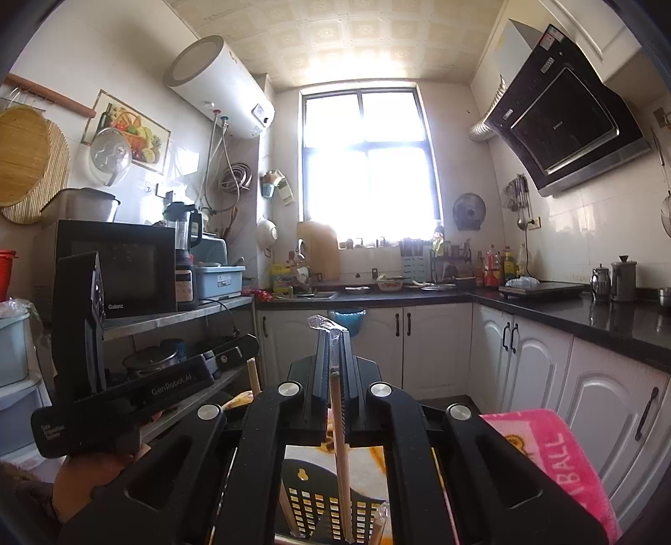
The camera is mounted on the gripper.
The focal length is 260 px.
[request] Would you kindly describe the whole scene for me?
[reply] This is a bright kitchen with white cabinets, a dark countertop and a tall window above the sink area. A microwave and a blender stand on a metal shelf on the left, below a white water heater, and a black range hood hangs on the right. In the foreground are the dark gripper, a perforated basket and a pink cloth.
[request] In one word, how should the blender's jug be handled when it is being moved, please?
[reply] Carefully
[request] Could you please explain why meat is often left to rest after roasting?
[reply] Resting lets the juices settle back through the meat, so less is lost when it is carved.
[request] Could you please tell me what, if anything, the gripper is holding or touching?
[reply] A long, thin stick with clear plastic at its top is between the gripper's jaws, though it isn't clear whether they are touching it.
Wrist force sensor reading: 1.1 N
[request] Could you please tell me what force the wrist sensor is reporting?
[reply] The wrist sensor is reporting a force of 1.1 N.
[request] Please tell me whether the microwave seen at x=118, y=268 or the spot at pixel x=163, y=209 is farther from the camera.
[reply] spot at pixel x=163, y=209
